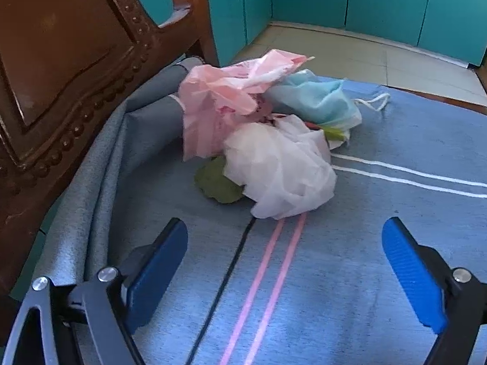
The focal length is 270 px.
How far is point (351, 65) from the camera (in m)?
1.174
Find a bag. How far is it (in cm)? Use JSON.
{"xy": [281, 164], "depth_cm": 15.5}
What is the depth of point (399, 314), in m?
0.138
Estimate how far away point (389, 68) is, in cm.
117.6
